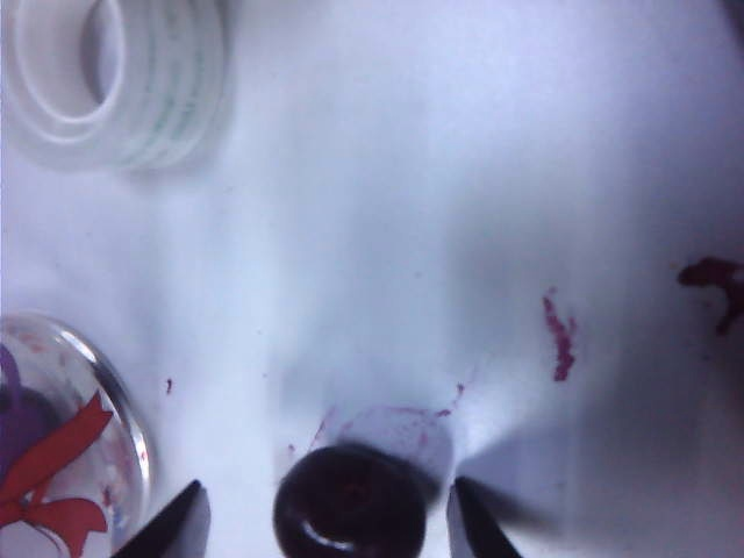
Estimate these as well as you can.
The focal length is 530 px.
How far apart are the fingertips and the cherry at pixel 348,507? Approx. 0.5 centimeters.
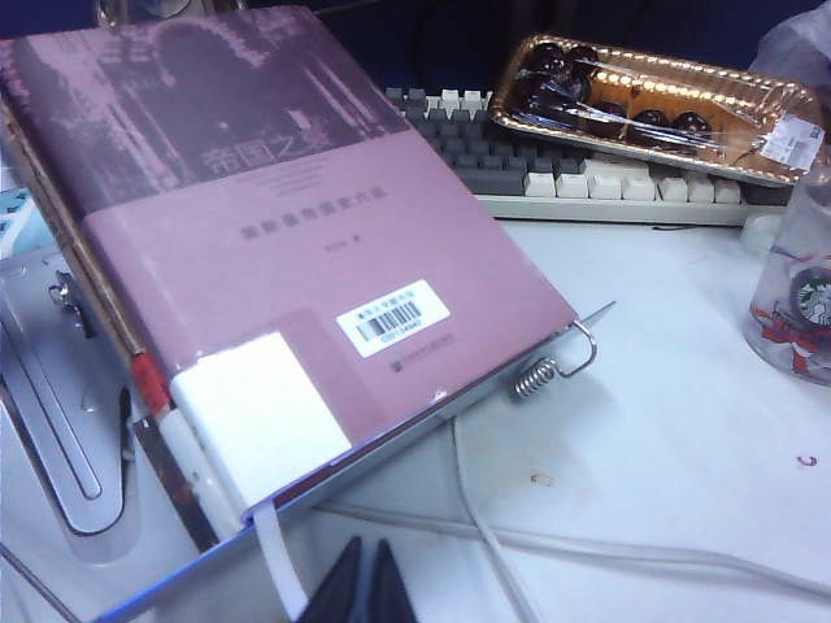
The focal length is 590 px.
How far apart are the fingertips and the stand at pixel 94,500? Approx. 19.3 centimeters.
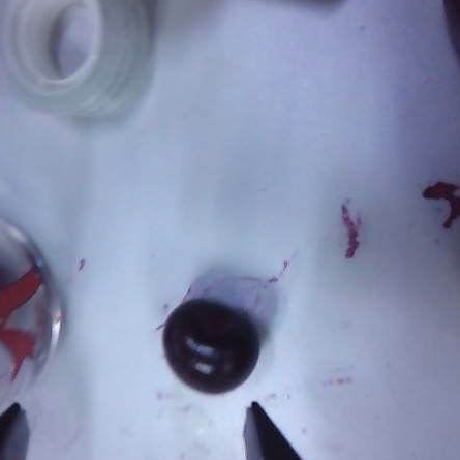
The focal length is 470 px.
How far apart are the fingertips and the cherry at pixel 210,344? Approx. 3.8 centimeters.
